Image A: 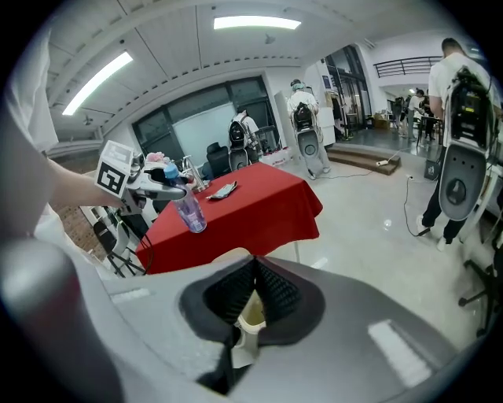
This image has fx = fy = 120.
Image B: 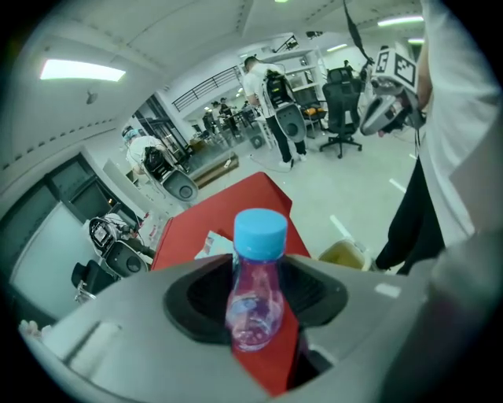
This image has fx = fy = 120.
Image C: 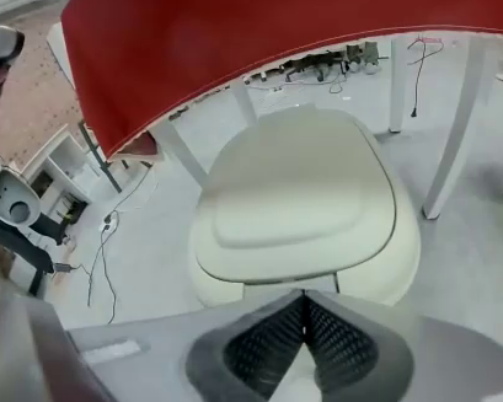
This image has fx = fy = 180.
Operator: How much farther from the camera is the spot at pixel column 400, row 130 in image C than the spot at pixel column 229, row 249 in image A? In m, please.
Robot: 0.200 m
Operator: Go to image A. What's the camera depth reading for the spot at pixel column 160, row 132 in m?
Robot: 2.263 m
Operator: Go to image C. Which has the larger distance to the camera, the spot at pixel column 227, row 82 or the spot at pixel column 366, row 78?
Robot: the spot at pixel column 366, row 78
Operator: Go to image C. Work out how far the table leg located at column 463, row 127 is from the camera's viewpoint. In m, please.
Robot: 0.195 m
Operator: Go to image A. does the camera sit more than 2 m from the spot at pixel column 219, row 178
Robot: no
